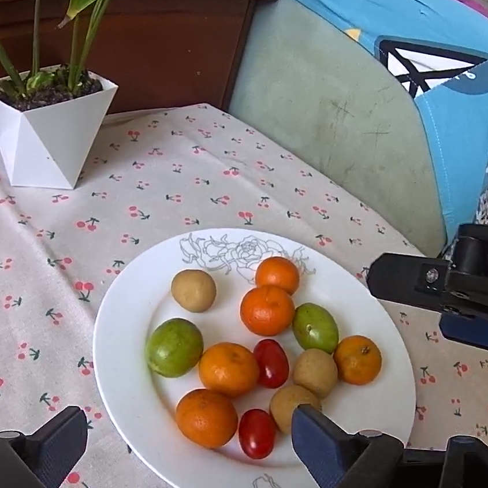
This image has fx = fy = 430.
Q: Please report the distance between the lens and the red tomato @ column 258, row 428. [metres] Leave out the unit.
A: 0.213
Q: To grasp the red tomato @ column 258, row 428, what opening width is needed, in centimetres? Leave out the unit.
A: 1.9
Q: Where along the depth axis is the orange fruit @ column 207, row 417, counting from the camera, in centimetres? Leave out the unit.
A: 20.1
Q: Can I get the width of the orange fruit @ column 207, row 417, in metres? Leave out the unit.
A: 0.031
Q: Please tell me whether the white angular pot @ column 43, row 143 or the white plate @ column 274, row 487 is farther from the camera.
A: white angular pot
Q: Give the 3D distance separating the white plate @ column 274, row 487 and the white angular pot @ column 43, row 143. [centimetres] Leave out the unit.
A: 27.5
